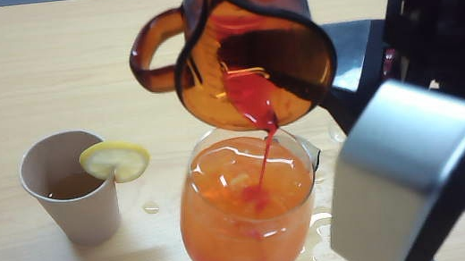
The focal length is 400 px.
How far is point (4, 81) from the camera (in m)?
0.52
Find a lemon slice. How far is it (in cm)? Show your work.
Pixel: (114, 159)
Edge pixels: (79, 159), (148, 164)
Size in the image = √((148 - 79)² + (164 - 159)²) = 69 px
True size ≈ 5.3 cm
Depth = focal length · true size / size in the image = 400 · 5.3 / 69 = 30.7 cm
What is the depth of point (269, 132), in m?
0.18
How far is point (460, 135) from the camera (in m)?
0.08
